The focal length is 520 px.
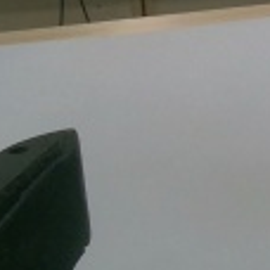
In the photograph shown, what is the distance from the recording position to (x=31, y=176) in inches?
3.22

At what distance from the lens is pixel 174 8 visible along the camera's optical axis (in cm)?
161.5

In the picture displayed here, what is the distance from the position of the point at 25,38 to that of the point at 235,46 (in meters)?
0.205

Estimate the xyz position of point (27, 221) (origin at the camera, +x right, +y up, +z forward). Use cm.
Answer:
(-1.4, -1.2, 7.9)

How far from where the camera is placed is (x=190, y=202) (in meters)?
0.254

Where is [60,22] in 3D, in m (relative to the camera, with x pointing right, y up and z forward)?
(-0.198, 0.318, 1.542)

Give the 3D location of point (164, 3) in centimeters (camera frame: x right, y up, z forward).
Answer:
(9.4, 40.4, 160.4)

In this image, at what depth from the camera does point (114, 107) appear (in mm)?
341

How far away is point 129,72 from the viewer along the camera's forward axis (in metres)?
0.382

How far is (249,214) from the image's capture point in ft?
0.788

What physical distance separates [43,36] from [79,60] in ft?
0.396

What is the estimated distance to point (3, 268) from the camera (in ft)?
0.243

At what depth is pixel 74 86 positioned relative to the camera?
369 mm

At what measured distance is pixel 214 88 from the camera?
13.83 inches

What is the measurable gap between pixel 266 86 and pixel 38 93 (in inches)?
5.92
